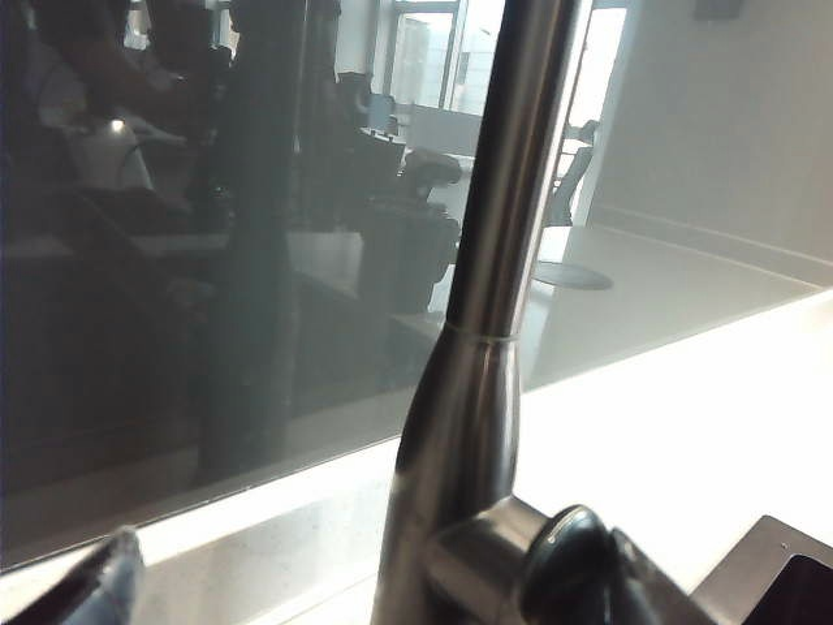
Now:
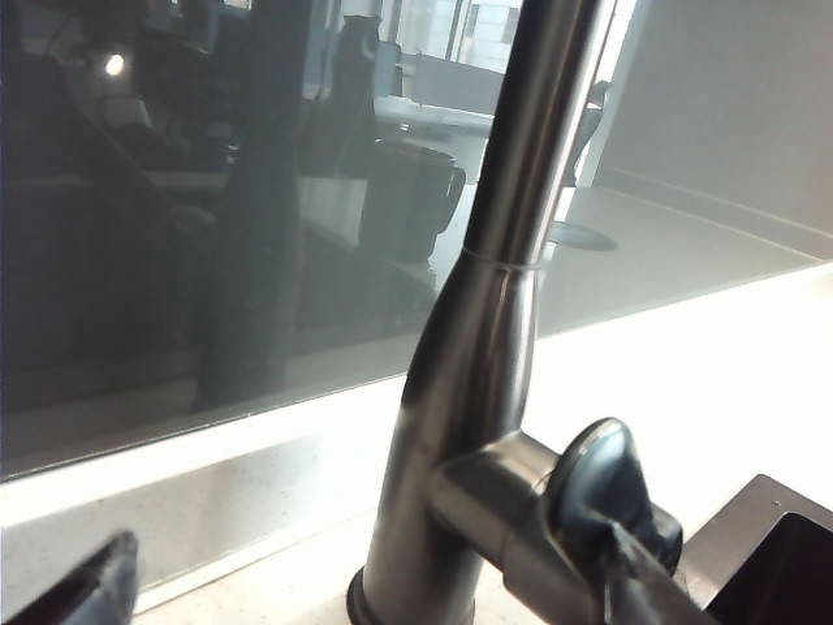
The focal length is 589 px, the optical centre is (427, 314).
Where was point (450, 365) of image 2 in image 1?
[439, 436]
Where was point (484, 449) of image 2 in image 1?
[478, 517]
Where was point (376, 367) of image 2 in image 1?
[374, 429]
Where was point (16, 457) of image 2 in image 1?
[20, 544]
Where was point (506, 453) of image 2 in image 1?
[499, 520]
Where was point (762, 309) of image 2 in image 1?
[764, 338]
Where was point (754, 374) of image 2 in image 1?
[760, 406]
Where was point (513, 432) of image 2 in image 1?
[505, 498]
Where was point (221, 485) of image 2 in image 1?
[222, 560]
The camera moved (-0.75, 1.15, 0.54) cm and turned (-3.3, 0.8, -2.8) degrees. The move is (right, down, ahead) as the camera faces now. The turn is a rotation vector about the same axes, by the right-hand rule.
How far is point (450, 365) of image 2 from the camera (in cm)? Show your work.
Match in image 1: (439, 436)
Lens distortion: small
Without the rotation = (439, 436) rotated by (3.3, -0.8, 2.8) degrees = (426, 401)
Parallax in y = 401 - 365 = 36 px
Pixels from centre = 401 - 314 = 87 px
Depth = (focal length * move down - pixels from centre * move ahead) / parallax = (589 * 1.15 - 87 * 0.54) / 36 = (677.35 - 46.98) / 36 = 630.37 / 36 = 17.5 cm
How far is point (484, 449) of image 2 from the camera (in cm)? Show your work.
Match in image 1: (478, 517)
Lens distortion: small
Without the rotation = (478, 517) rotated by (3.3, -0.8, 2.8) degrees = (460, 482)
Parallax in y = 482 - 449 = 33 px
Pixels from centre = 482 - 314 = 168 px
Depth = (focal length * move down - pixels from centre * move ahead) / parallax = (589 * 1.15 - 168 * 0.54) / 33 = (677.35 - 90.72) / 33 = 586.63 / 33 = 17.8 cm
